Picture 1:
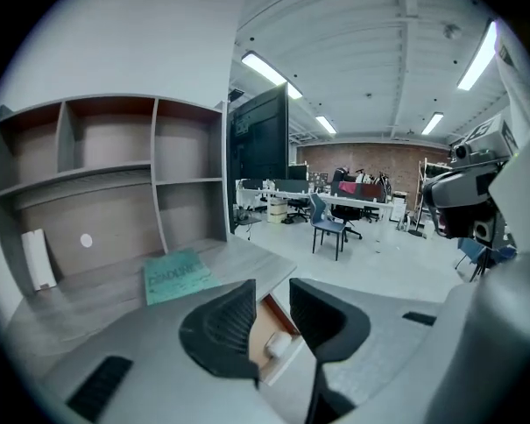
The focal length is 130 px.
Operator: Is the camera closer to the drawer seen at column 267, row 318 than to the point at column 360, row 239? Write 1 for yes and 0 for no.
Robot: 1
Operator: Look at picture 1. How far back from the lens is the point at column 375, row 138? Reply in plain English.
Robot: The point at column 375, row 138 is at a depth of 11 ft.
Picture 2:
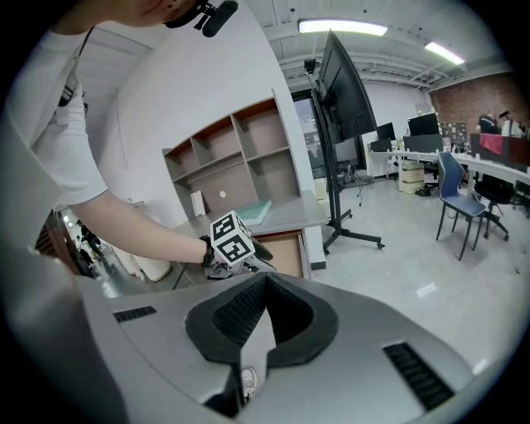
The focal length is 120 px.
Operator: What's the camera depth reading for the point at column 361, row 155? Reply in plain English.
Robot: The estimated depth of the point at column 361, row 155 from the camera is 9 ft.
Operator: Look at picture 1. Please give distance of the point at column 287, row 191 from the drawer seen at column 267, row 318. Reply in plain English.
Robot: The actual distance between the point at column 287, row 191 and the drawer seen at column 267, row 318 is close to 8 ft.
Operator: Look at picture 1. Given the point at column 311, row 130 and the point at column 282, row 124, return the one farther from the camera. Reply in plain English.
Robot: As for the point at column 311, row 130 and the point at column 282, row 124, the farther away is the point at column 311, row 130.
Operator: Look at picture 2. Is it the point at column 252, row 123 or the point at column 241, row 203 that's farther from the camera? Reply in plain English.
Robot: Comparing the point at column 241, row 203 and the point at column 252, row 123, the more distant object is the point at column 241, row 203.
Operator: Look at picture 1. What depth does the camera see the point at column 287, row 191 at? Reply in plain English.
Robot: The picture puts the point at column 287, row 191 at a depth of 9 ft.
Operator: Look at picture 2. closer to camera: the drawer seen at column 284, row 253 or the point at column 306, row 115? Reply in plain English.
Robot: Comparing how far the drawer seen at column 284, row 253 and the point at column 306, row 115 are from the camera, the nearer is the drawer seen at column 284, row 253.
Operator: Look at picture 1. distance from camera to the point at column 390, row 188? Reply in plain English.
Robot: The scene depth at the point at column 390, row 188 is 5 ft.
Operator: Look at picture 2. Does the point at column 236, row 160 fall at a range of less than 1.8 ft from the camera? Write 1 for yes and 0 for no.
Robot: 0
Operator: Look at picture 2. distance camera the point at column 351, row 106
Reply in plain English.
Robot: The point at column 351, row 106 appears at a camera distance of 2 ft.
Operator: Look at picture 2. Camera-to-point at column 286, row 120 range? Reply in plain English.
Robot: The point at column 286, row 120 lies at roughly 2 ft from the camera.
